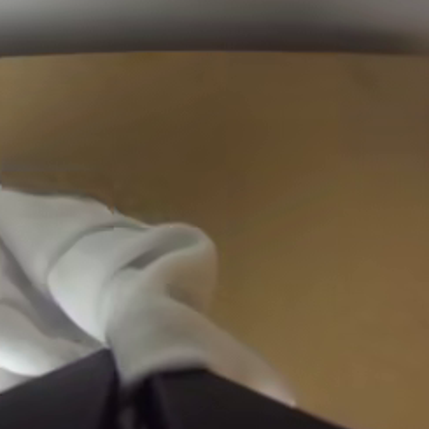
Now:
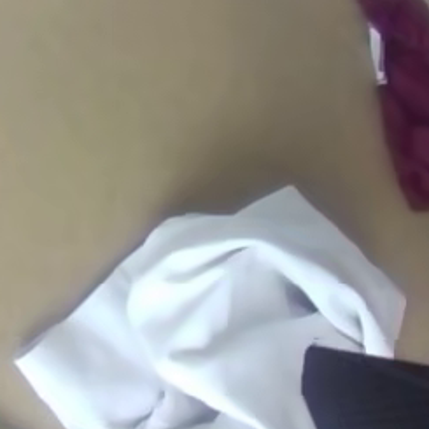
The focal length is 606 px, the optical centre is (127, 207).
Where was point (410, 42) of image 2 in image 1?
out of view
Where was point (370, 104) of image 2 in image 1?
out of view
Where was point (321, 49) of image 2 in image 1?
out of view
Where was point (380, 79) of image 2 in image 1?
out of view
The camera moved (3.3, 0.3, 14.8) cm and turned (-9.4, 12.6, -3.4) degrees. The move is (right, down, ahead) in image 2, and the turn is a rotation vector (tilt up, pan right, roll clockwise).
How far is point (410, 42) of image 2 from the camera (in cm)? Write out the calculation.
Match in image 1: out of view, so can't triangulate
Depth ≈ 60.7 cm
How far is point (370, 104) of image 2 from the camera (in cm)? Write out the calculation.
Match in image 1: out of view, so can't triangulate
Depth ≈ 57.3 cm
